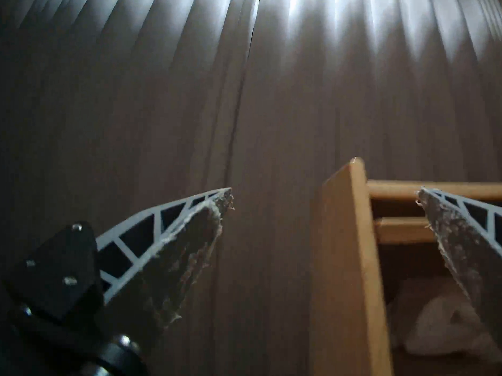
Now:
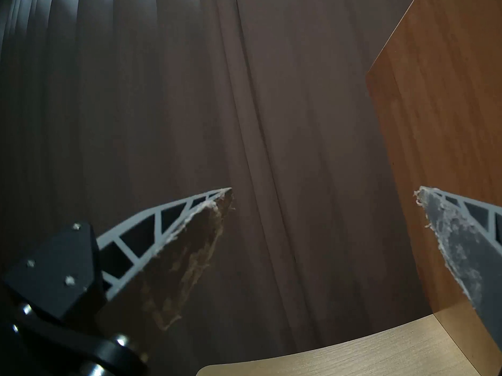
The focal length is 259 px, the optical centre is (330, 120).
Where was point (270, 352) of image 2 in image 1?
out of view
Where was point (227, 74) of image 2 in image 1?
[212, 135]
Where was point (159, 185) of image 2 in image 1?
[113, 212]
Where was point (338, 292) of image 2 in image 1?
[244, 370]
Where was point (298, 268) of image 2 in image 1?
[212, 337]
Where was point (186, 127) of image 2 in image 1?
[156, 169]
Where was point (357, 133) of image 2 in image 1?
[308, 225]
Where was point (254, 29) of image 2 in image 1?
[250, 103]
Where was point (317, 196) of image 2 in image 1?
[252, 275]
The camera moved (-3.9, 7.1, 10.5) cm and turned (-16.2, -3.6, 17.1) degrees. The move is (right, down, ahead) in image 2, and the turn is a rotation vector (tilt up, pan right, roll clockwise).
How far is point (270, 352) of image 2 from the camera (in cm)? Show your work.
In image 1: out of view, so can't triangulate
Depth by eye ≈ 78.6 cm
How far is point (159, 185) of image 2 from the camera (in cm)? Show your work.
In image 1: (113, 212)
Lens distortion: too large to triangulate
Depth by eye ≈ 88.3 cm
